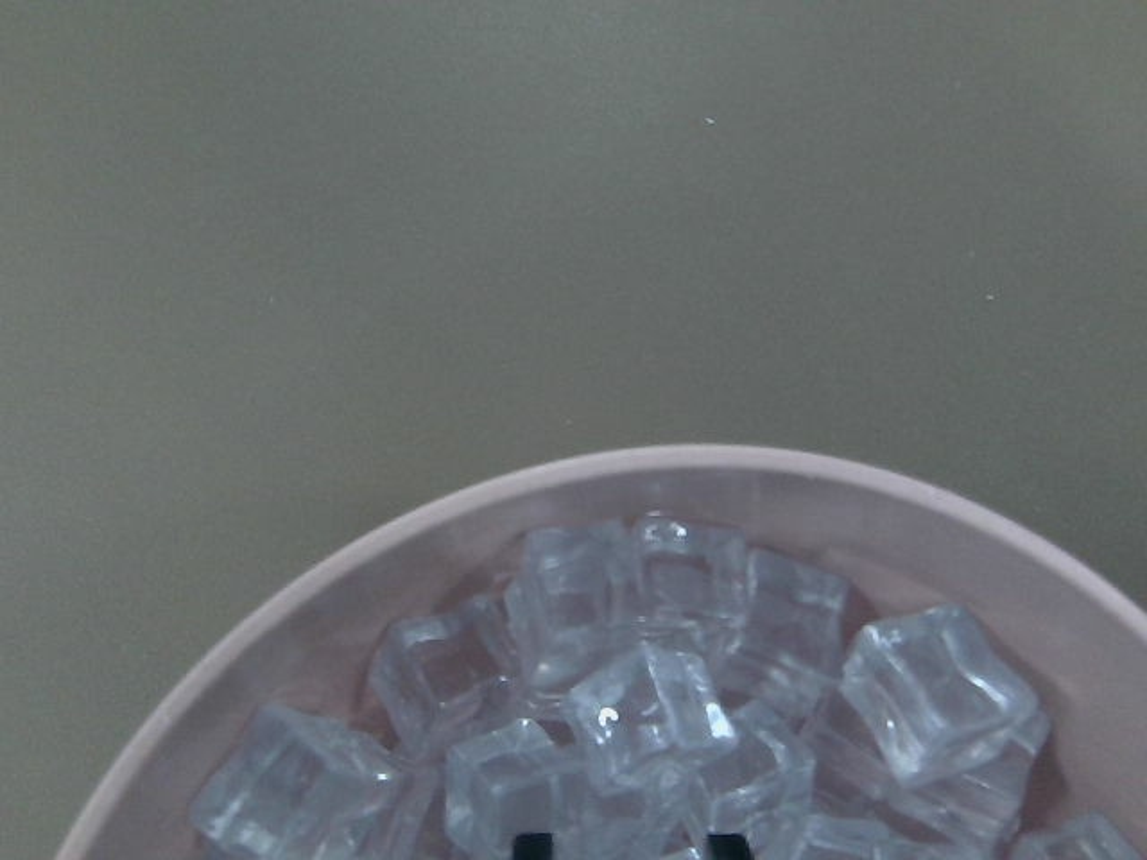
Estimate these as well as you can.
the ice at column 941, row 703 breadth - 25 millimetres
range to the ice at column 941, row 703 - 140 millimetres
